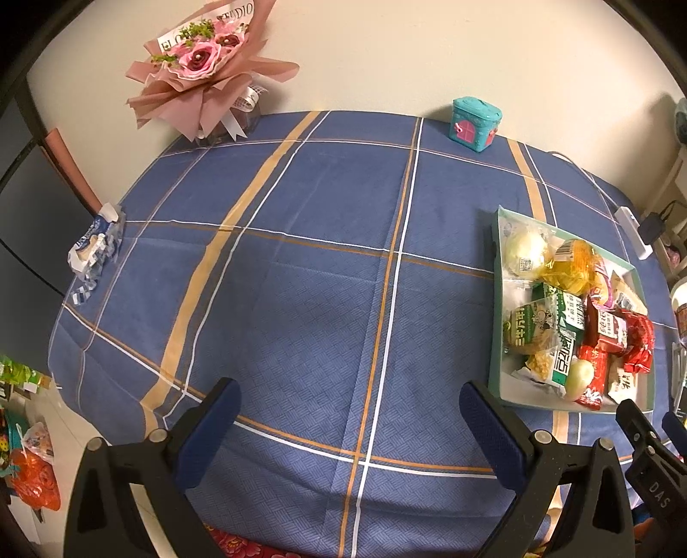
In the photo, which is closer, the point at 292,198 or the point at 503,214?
the point at 503,214

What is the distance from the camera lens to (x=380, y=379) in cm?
22.7

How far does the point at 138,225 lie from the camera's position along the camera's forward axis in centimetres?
35.8

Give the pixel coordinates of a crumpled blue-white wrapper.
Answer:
(96, 249)

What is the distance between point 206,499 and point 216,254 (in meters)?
0.285

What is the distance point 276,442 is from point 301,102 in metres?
0.627

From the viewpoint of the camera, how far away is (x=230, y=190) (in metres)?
0.362

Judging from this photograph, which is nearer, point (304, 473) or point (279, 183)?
point (304, 473)

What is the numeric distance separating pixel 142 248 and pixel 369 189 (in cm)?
36.7

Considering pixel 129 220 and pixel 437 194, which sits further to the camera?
pixel 129 220

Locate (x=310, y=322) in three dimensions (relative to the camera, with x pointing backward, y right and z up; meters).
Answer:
(-0.256, -0.036, -0.020)

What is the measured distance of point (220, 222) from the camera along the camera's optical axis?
0.330 m

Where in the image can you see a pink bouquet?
(202, 65)

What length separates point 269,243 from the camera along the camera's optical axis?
0.998ft

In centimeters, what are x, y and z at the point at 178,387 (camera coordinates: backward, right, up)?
(-22.9, -17.9, -9.2)

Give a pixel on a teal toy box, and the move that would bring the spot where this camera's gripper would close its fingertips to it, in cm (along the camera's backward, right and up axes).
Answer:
[474, 125], offset (-20.5, 21.6, 33.3)

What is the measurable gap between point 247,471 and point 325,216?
0.296 meters

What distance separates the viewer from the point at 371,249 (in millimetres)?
290

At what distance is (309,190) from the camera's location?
1.123ft

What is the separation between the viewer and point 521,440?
61 mm
